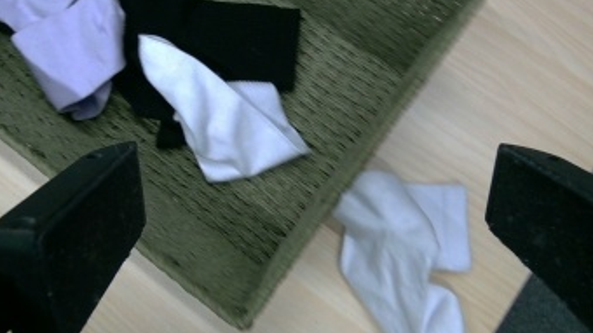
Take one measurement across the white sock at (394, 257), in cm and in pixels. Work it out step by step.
Real span ≈ 10.3 cm
Opposite edges: (340, 257), (464, 257)
Span in the image = 464 - 340 = 124 px
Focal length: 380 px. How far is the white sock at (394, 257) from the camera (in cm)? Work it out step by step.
Distance from the camera = focal length * real span / span in the image = 380 * 10.3 / 124 = 31.6 cm
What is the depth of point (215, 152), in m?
0.305
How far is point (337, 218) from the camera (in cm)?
32.4
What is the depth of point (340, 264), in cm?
31.9
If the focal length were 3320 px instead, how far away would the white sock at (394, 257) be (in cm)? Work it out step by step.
Distance from the camera = focal length * real span / span in the image = 3320 * 10.3 / 124 = 275.8 cm
